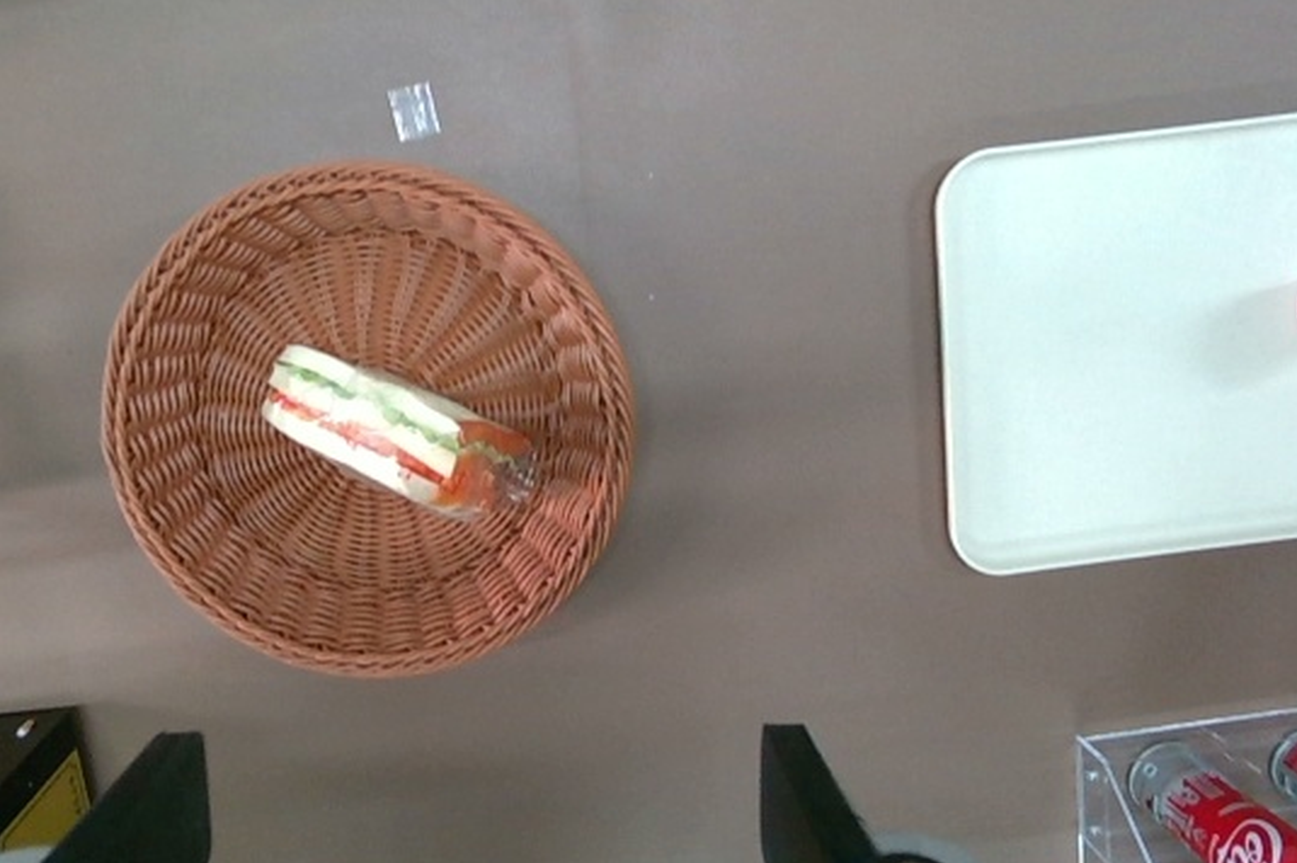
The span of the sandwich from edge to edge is 2 inches.
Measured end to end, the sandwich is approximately 7 inches.
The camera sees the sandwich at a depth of 19 inches.
